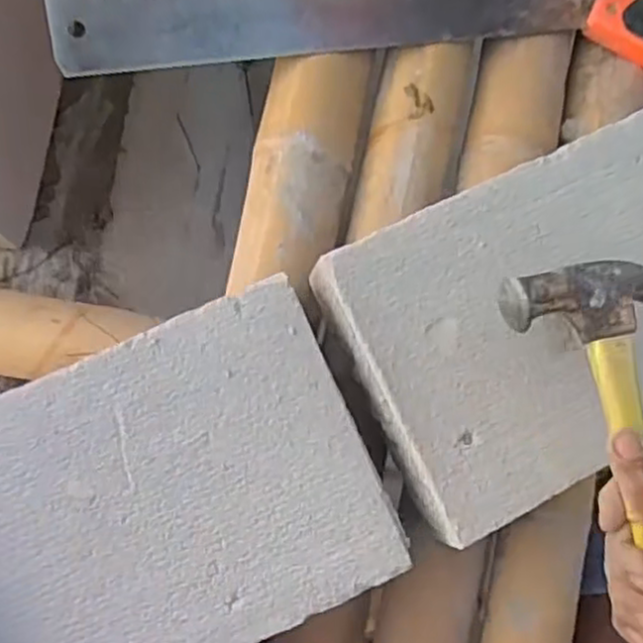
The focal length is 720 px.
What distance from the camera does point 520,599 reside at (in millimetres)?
506

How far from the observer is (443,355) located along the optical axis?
0.439m

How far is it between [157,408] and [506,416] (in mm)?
214

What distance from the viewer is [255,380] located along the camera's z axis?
1.426 ft

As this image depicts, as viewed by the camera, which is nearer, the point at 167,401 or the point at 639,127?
the point at 167,401

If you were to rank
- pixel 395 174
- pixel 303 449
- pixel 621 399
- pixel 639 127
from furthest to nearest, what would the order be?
pixel 395 174, pixel 639 127, pixel 303 449, pixel 621 399

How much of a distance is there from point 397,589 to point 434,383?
0.168m

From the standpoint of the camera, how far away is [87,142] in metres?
0.737

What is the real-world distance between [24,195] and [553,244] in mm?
474

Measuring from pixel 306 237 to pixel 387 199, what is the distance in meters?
0.067

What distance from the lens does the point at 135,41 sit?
0.526 meters

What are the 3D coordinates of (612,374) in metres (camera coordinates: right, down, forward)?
(0.160, 0.029, 0.381)

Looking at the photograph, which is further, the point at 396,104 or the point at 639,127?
the point at 396,104

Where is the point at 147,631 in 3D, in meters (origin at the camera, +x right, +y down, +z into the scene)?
(-0.102, 0.182, 0.414)

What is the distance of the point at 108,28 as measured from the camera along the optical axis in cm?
52.7

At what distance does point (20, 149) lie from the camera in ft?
2.182

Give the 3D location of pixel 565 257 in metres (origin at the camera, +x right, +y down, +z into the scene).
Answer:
(0.158, -0.041, 0.460)

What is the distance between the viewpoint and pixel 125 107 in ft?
2.758

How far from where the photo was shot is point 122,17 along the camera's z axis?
52.9 cm

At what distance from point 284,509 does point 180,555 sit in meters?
0.067

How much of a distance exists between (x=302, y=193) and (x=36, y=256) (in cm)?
30.3

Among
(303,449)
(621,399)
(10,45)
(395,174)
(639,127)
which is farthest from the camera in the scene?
(10,45)

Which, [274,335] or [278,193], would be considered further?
[278,193]
